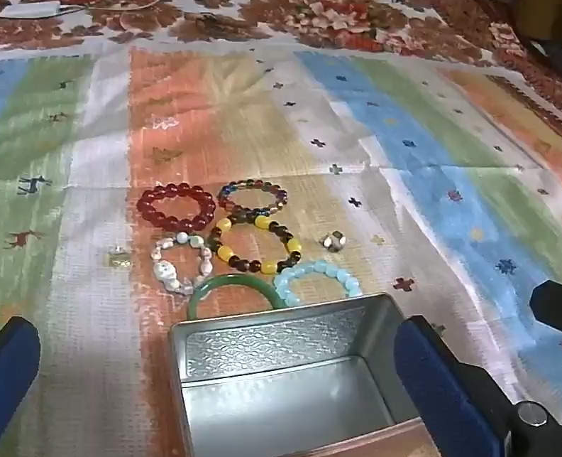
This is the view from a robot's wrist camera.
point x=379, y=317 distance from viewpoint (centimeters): 28
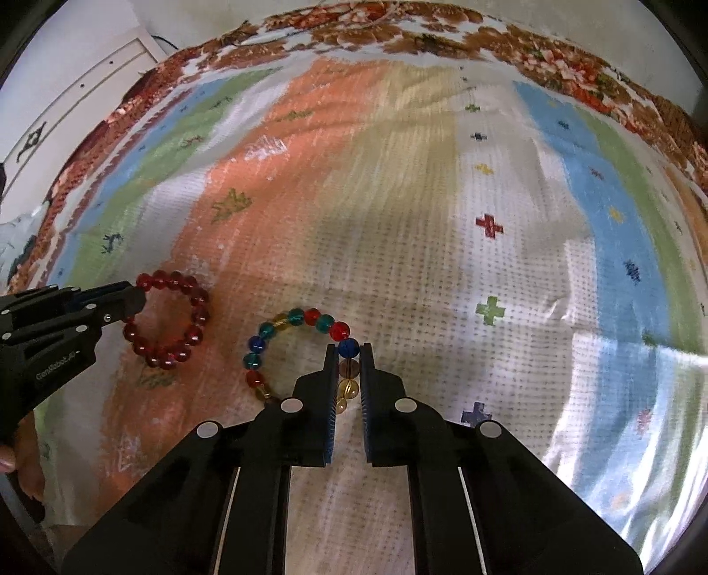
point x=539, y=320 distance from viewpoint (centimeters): 12
